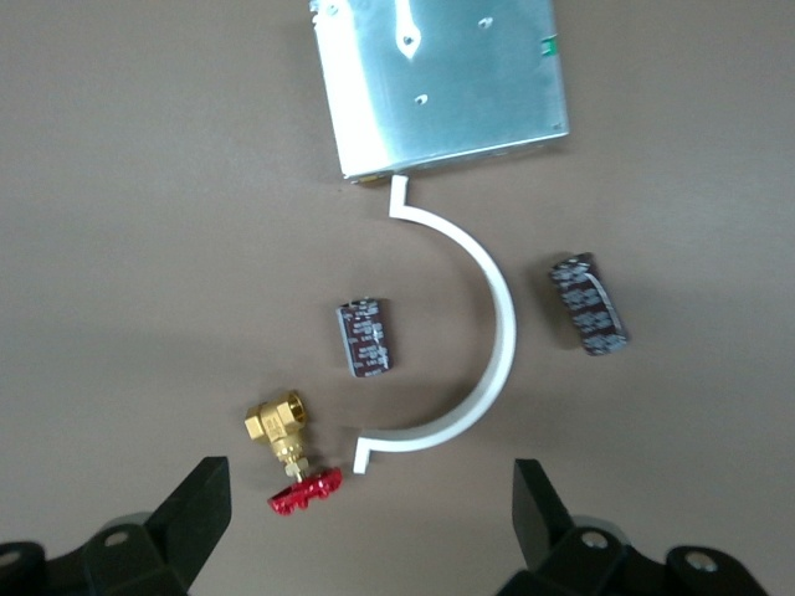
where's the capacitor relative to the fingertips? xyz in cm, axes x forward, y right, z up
(14.3, -1.1, 3.9)

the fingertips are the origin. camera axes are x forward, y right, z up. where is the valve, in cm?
(15.7, -6.5, -3.7)

